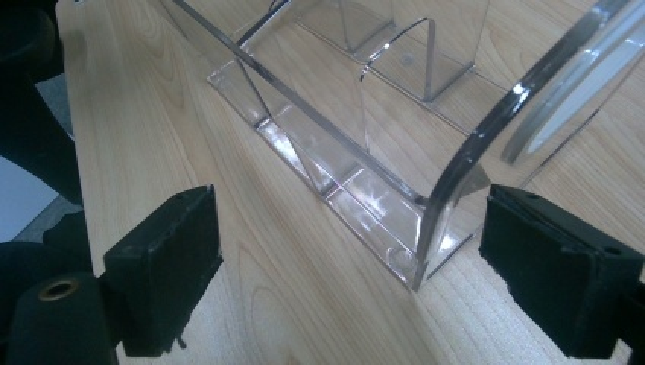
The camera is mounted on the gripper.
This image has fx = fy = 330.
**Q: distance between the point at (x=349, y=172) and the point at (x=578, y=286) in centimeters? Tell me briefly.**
I'd say 16cm.

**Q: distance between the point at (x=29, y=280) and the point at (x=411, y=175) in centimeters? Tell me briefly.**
I'd say 34cm.

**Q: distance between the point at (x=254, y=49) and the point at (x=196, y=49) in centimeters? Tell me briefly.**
I'd say 6cm.

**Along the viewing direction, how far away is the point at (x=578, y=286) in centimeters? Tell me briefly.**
I'd estimate 6cm.

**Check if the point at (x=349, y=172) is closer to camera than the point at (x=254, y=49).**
yes

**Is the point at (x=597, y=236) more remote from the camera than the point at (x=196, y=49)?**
no

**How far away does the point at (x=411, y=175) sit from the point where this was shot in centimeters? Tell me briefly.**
The camera is 21cm from the point at (x=411, y=175).

